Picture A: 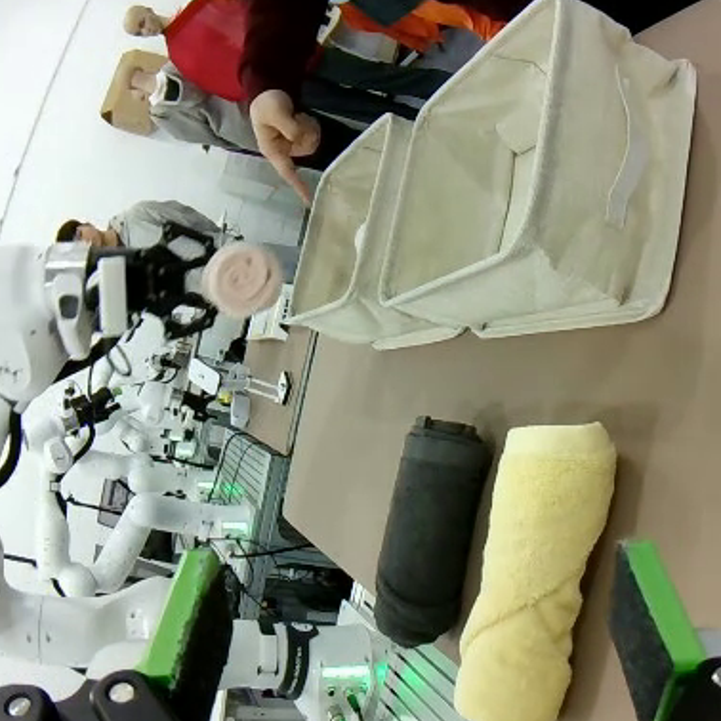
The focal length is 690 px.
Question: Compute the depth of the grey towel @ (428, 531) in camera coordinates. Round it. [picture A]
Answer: The camera is 0.60 m from the grey towel @ (428, 531).

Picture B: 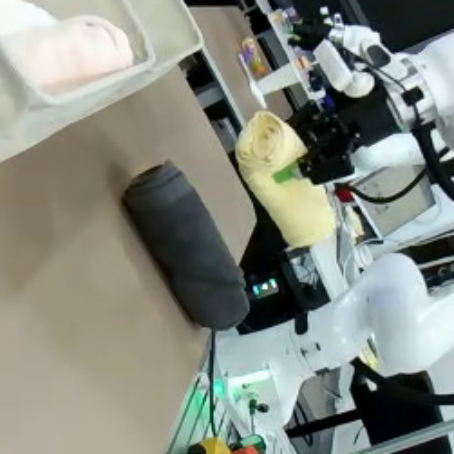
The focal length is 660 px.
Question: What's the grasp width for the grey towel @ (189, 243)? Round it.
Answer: Around 0.08 m across.

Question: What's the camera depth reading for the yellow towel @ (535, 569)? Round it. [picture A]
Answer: It's about 0.44 m away.

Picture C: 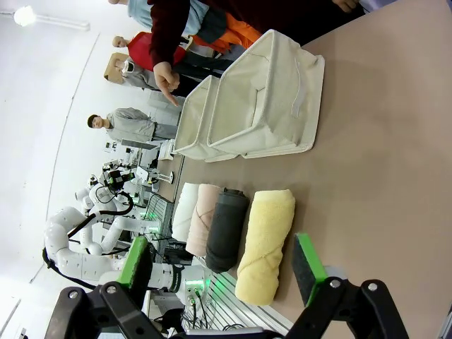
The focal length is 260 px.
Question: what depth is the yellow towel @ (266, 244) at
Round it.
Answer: Roughly 0.44 m from the viewpoint.

